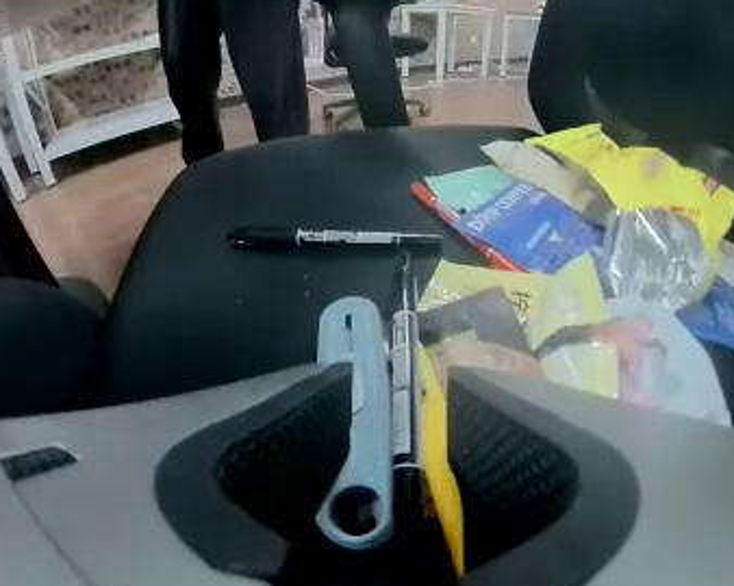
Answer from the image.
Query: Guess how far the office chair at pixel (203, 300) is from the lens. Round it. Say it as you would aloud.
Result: seventeen centimetres
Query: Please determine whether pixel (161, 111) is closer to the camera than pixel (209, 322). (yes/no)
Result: no
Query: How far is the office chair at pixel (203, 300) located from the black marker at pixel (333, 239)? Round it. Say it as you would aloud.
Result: eight centimetres
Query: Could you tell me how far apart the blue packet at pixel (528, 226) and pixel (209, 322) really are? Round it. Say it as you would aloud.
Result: eighteen centimetres
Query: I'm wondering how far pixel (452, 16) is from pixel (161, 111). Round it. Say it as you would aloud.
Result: two hundred fifty-one centimetres
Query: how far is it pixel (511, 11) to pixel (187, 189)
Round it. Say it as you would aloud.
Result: four hundred eighty-six centimetres
